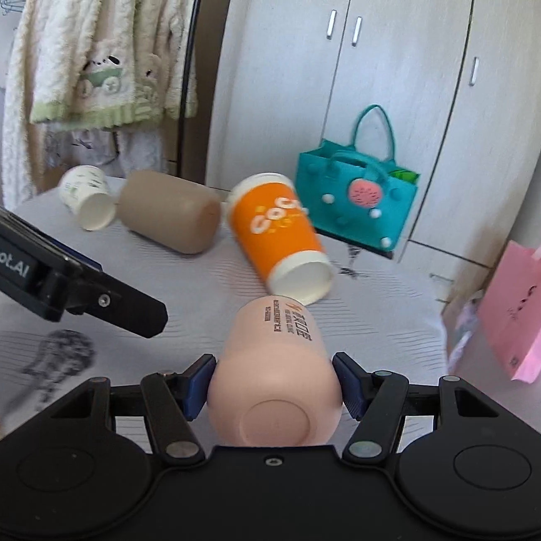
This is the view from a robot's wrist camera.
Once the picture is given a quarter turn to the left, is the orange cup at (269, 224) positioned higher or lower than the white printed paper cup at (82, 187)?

Higher

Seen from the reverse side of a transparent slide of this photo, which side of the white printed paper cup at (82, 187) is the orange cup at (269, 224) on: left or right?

Left

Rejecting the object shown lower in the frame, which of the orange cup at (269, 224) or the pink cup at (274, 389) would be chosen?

The orange cup

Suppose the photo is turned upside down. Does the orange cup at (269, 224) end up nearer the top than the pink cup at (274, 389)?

No

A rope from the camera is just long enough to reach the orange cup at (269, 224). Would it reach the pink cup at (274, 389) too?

Yes

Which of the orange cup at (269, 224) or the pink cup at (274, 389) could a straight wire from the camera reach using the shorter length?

The pink cup

